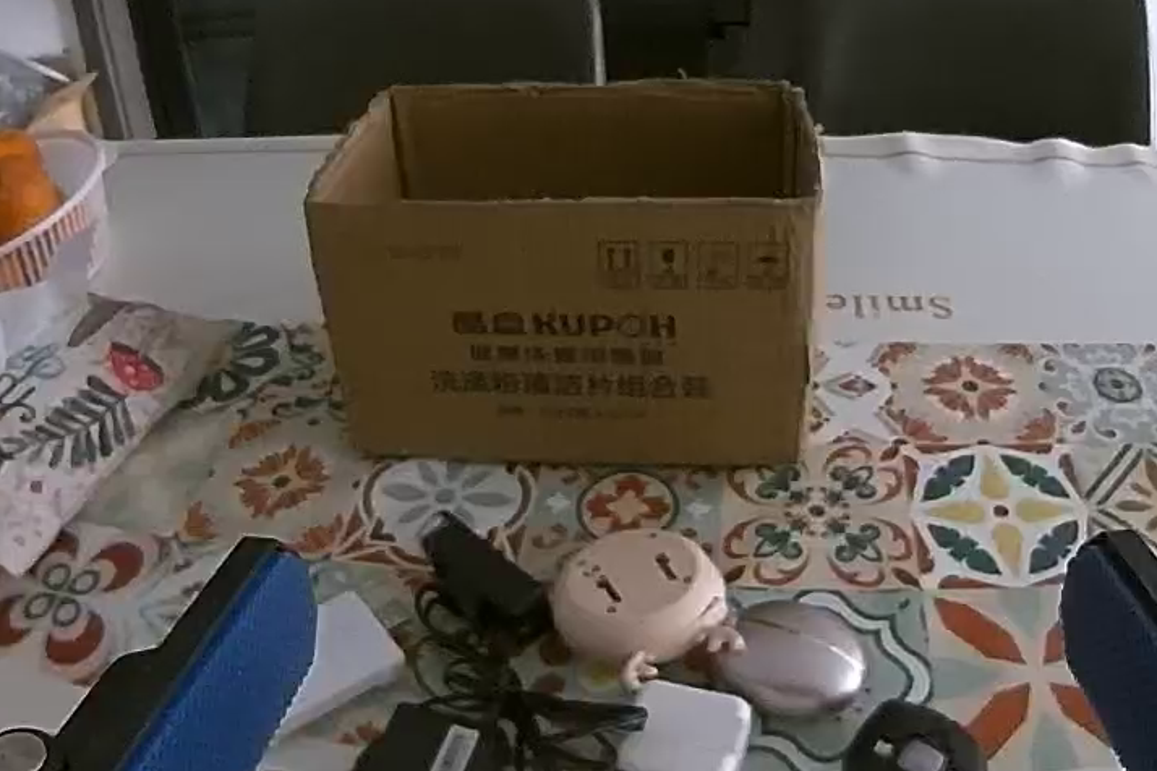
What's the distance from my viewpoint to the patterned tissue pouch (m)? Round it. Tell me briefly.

Somewhere near 0.41 metres.

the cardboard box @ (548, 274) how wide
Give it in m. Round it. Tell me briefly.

About 0.23 metres.

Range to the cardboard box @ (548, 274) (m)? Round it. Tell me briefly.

Depth: 0.43 metres.

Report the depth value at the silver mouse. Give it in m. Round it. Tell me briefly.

It's roughly 0.36 metres from the lens.

